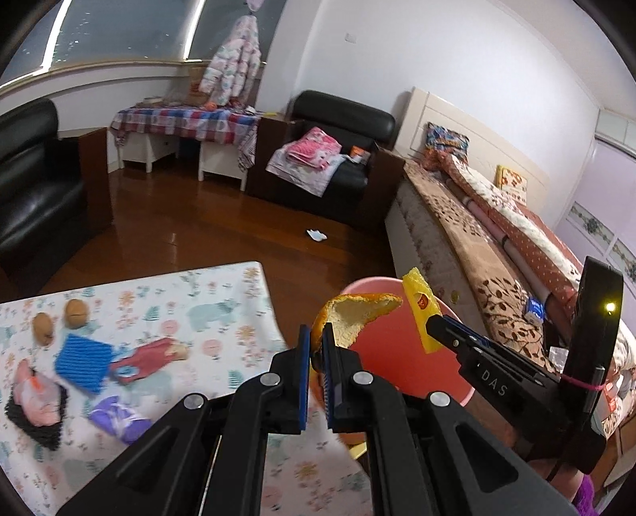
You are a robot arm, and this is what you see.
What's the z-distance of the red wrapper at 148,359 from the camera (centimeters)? 18.4 centimeters
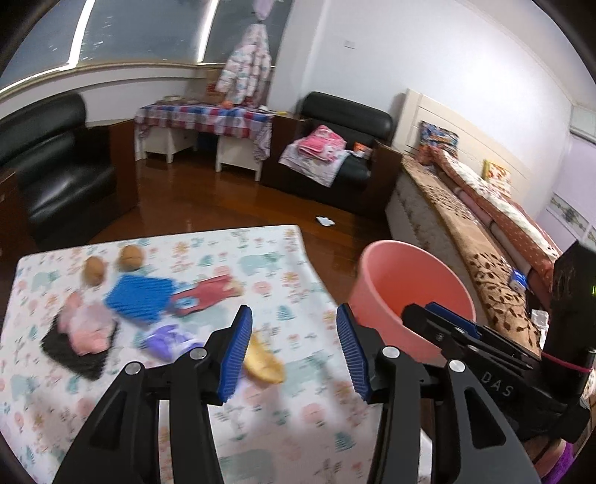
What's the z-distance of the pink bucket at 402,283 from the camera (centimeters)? 42.6 centimeters
